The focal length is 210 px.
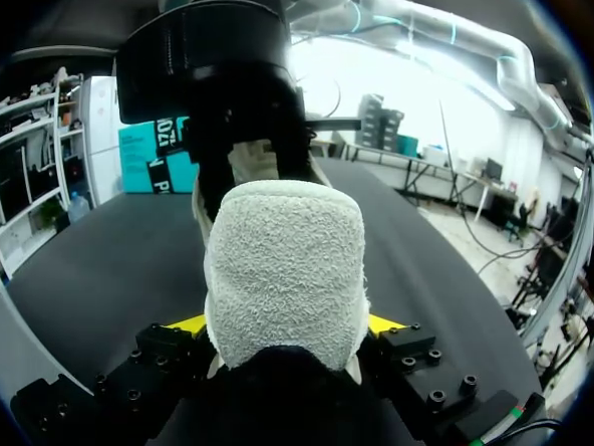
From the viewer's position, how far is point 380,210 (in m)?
0.38

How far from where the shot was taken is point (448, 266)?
230 millimetres

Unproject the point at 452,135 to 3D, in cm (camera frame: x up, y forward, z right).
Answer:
(150.0, 262.2, 260.1)

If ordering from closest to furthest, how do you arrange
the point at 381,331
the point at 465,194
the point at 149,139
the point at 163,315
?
the point at 381,331 < the point at 163,315 < the point at 149,139 < the point at 465,194

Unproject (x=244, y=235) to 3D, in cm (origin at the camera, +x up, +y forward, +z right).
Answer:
(-0.4, 6.5, -1.6)

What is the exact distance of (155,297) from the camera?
5.77 inches

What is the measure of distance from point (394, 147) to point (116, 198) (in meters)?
2.95

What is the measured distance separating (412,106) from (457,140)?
100.4 centimetres

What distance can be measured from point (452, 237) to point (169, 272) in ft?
9.08

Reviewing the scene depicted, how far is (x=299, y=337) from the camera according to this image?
0.200 ft

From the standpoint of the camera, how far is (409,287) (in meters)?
0.19

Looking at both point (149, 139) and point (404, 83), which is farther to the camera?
point (404, 83)

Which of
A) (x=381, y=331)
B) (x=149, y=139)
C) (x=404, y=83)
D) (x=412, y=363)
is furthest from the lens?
(x=404, y=83)

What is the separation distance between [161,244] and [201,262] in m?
0.07

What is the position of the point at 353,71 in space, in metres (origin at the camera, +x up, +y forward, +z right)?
(2.212, 2.444, 0.847)

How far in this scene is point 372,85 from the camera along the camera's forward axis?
8.211ft

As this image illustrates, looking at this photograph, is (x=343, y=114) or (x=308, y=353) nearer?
(x=308, y=353)

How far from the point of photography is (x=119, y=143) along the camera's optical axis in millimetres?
328

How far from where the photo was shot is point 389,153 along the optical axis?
2.52 meters

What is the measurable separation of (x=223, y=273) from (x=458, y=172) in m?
3.73

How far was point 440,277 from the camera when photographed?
208mm

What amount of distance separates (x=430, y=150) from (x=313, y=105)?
1863 mm

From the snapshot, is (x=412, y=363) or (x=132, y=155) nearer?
(x=412, y=363)
